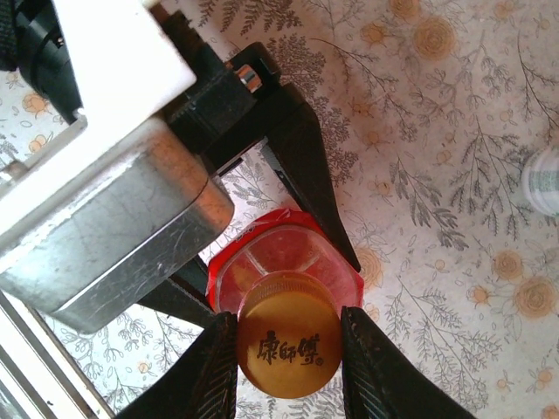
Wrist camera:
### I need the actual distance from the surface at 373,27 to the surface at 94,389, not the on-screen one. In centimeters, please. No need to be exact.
42 cm

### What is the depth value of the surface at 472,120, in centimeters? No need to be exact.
31 cm

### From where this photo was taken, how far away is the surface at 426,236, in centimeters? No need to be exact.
31 cm

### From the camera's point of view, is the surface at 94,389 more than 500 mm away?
no

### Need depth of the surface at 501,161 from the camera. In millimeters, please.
311 mm

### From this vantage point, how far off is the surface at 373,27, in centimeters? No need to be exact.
30 cm

